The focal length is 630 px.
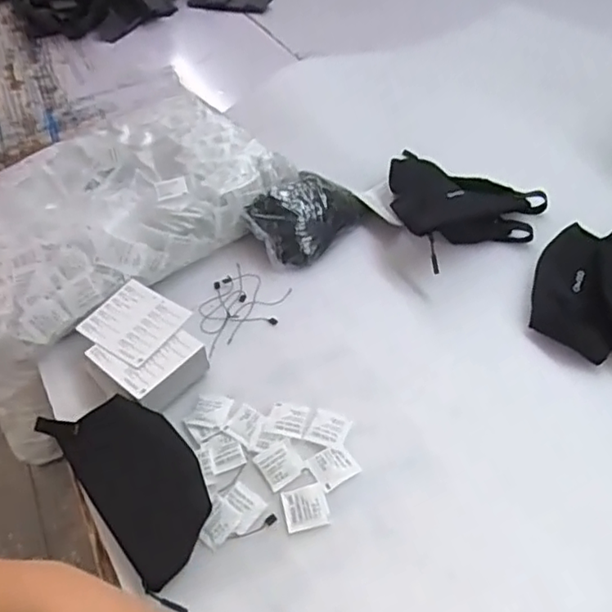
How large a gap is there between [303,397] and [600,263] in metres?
0.373

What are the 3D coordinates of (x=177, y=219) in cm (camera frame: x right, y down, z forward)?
(-16.0, -10.8, 77.9)

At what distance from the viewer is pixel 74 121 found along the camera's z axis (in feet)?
3.731

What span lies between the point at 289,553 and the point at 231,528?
59 millimetres

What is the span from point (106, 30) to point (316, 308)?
99.6 cm

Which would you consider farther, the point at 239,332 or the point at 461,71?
the point at 461,71

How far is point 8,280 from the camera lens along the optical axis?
72.7 centimetres

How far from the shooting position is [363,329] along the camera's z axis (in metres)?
0.734

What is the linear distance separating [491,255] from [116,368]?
47.6 cm

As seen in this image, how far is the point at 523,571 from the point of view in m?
0.535

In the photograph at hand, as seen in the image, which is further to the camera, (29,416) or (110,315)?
(29,416)

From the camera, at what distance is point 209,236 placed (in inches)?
31.04

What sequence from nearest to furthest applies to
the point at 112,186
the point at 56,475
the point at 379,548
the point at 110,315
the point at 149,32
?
the point at 379,548 < the point at 110,315 < the point at 112,186 < the point at 149,32 < the point at 56,475

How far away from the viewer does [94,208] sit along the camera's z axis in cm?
78.4

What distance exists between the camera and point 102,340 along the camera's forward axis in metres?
0.696

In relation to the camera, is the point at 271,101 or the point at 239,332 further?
the point at 271,101

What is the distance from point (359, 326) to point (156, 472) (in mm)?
277

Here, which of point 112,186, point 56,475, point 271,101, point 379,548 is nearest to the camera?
point 379,548

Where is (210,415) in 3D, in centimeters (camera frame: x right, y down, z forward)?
(-10.0, 11.5, 66.2)

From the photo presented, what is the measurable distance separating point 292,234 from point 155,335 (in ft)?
0.718

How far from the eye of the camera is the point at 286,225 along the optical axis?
0.792 meters

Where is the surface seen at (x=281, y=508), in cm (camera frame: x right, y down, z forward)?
(-2.3, 19.0, 59.0)

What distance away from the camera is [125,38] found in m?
1.361
